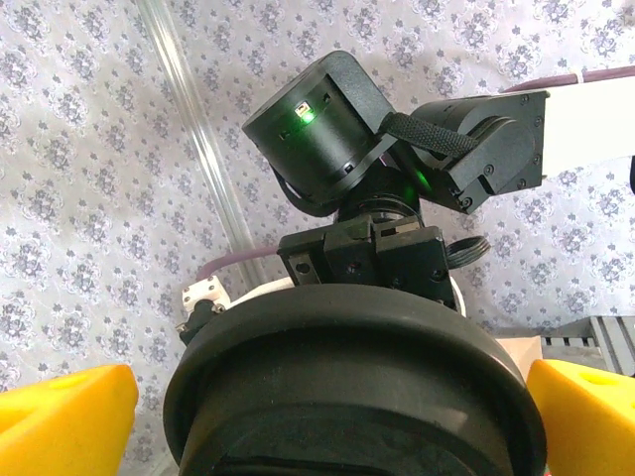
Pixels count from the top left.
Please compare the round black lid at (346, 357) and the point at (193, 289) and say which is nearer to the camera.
The round black lid at (346, 357) is nearer.
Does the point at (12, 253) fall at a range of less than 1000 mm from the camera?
yes
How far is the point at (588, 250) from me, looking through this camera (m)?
Roughly 0.691 m.
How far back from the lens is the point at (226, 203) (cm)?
The camera is 93.6 cm from the point at (226, 203).
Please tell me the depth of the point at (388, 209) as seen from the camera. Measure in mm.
Looks like 212 mm.
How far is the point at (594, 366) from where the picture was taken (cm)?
Roughly 63.3 cm.
